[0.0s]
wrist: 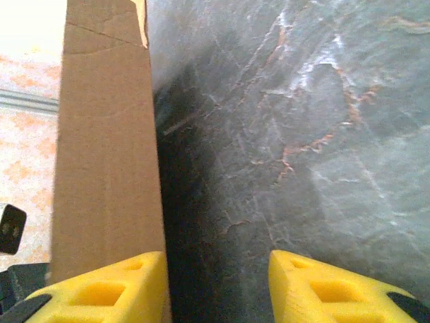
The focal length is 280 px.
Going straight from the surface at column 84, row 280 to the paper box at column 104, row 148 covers 55 mm.
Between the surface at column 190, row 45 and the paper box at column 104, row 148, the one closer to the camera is the paper box at column 104, row 148.
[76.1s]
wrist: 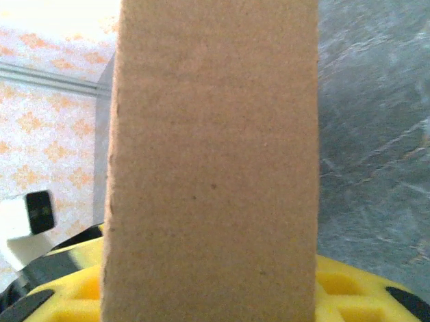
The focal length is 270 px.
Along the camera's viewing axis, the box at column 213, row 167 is 53 mm out.
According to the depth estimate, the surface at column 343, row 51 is 163 mm from the camera.
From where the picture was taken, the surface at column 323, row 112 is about 172 mm away.
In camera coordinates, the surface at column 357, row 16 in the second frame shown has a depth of 157 mm.
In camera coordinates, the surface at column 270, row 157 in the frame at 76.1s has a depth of 54 mm.
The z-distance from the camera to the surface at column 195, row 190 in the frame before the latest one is 162 mm.
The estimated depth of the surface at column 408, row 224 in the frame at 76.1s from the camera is 131 mm.
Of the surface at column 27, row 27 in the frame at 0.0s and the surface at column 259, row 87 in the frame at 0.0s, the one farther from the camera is the surface at column 27, row 27 in the frame at 0.0s.
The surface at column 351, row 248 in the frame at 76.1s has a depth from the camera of 153 mm.
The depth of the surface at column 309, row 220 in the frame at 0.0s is 97 mm.
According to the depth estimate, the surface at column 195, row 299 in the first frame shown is 153 mm from the camera.
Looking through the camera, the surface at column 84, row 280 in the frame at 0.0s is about 71 mm away.
